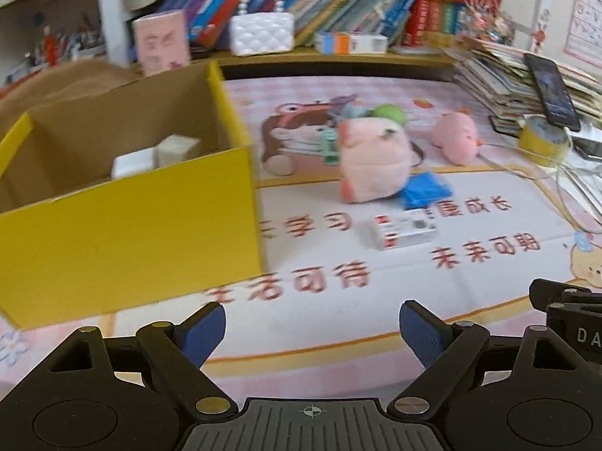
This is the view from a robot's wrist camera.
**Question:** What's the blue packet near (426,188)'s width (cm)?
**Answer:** 3.4cm

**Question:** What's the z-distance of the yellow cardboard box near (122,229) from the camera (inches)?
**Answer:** 7.3in

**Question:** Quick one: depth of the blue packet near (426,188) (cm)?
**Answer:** 32.4cm

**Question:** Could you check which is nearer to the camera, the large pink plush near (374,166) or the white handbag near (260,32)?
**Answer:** the large pink plush

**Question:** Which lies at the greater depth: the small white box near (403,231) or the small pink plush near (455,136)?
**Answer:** the small pink plush

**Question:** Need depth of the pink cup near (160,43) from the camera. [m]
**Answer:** 0.441m

